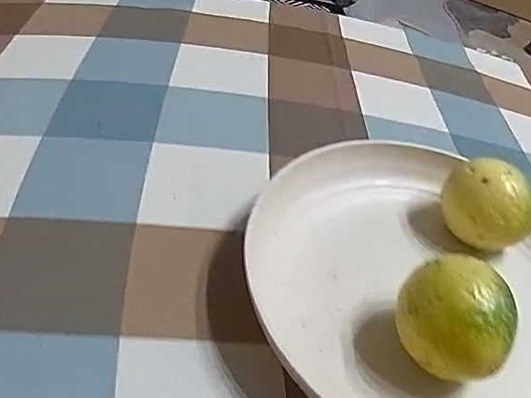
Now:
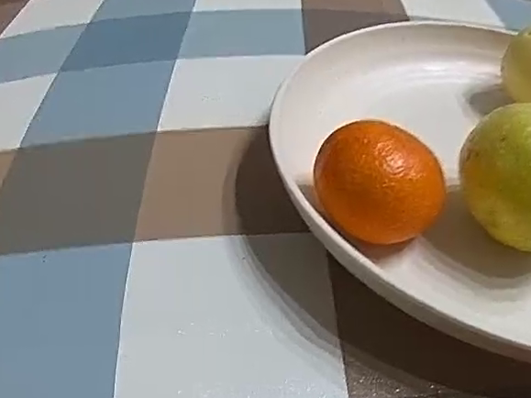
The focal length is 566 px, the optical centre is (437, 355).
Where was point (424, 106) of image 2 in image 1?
[370, 226]
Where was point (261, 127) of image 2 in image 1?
[230, 233]
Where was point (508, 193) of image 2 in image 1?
[442, 344]
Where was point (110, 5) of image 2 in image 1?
[92, 62]
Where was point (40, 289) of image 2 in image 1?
[38, 371]
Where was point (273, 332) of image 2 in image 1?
out of view
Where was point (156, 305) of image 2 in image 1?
out of view
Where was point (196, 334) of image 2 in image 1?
out of view
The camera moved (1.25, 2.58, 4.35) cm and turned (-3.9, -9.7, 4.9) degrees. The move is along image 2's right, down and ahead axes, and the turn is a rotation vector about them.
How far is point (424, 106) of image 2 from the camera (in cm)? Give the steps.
In image 1: (370, 226)
Lens distortion: too large to triangulate
Depth ≈ 23.2 cm
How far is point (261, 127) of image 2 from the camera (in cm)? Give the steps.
In image 1: (230, 233)
Lens distortion: too large to triangulate
Depth ≈ 21.0 cm
